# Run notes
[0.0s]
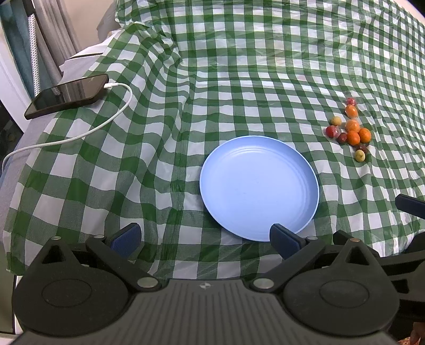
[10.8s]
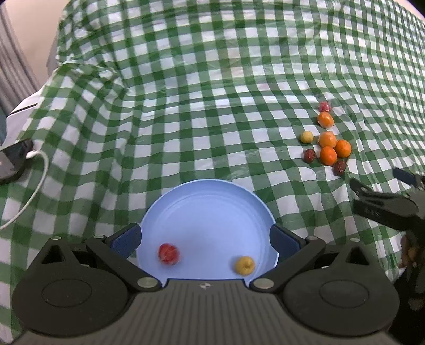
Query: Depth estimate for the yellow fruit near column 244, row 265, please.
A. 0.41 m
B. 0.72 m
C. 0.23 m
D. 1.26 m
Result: C.
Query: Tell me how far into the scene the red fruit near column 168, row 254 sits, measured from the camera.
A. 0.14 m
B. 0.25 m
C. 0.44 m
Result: B.
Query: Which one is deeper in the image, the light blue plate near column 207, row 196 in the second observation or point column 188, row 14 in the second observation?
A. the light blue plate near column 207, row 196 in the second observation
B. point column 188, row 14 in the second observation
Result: B.
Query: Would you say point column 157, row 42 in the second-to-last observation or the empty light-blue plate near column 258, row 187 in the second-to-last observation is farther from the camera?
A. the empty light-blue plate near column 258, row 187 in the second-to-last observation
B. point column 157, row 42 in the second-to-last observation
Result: B.
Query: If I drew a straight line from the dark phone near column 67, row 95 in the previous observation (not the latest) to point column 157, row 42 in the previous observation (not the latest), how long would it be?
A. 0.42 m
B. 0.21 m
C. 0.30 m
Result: C.
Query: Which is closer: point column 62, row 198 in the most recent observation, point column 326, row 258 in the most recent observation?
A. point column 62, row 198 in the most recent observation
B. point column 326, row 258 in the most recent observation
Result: B.
